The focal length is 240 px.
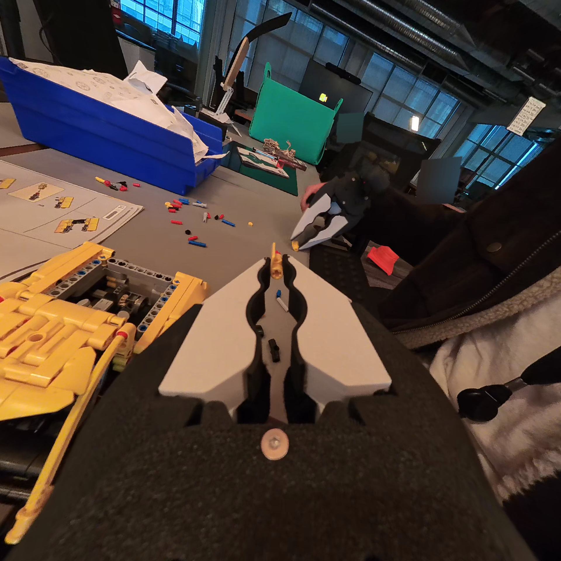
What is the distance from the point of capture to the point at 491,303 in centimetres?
26.1

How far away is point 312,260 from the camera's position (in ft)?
1.360

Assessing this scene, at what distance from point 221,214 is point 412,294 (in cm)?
34.9

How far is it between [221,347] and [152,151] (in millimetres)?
439

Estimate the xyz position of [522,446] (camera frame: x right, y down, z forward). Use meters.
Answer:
(0.203, 0.139, 0.197)

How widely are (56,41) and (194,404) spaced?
1.390 m

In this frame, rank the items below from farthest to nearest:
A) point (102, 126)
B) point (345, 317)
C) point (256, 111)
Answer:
point (256, 111) > point (102, 126) > point (345, 317)

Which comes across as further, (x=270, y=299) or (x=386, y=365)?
(x=270, y=299)

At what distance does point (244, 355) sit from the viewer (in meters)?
0.073

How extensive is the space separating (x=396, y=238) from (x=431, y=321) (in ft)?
0.727

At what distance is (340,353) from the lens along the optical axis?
0.075 meters

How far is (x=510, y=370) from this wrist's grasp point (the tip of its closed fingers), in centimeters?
26.8

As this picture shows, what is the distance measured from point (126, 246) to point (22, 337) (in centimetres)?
19.3

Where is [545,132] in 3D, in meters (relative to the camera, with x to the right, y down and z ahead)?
(5.132, -2.861, 4.551)

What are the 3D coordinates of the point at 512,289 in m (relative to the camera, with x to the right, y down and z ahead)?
(0.245, 0.010, 0.248)

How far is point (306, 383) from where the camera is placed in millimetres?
72

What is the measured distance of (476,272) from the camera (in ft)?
0.952

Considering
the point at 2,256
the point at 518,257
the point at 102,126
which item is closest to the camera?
the point at 2,256

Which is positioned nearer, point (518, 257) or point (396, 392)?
point (396, 392)

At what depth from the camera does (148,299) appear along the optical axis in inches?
8.61

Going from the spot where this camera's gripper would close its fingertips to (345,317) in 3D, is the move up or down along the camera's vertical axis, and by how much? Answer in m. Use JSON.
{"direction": "down", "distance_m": 0.028}

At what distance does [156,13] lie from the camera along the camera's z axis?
15.124 ft

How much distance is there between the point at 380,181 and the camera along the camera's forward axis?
34.0cm

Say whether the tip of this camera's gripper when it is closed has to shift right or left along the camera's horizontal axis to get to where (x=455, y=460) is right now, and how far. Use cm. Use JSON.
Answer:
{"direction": "right", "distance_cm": 3.8}

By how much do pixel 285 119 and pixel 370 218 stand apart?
984mm

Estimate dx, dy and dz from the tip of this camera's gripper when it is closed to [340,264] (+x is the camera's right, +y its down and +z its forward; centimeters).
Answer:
(10.5, -1.3, 25.7)
